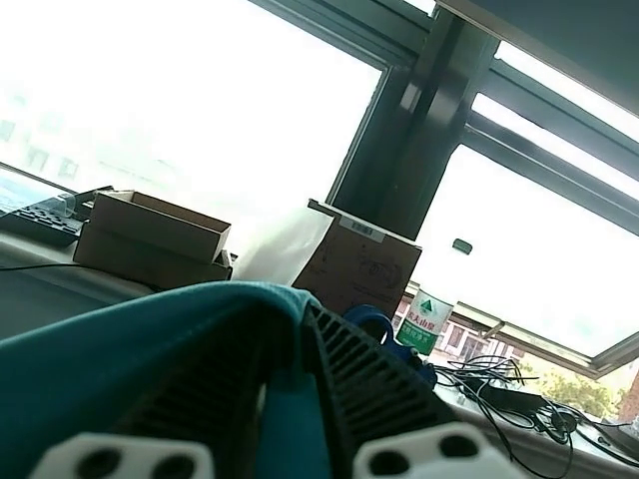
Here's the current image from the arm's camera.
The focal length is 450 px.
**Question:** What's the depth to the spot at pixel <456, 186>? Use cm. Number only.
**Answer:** 104

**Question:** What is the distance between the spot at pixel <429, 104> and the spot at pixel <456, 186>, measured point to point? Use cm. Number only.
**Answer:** 20

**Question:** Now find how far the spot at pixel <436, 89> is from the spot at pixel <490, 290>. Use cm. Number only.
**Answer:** 48

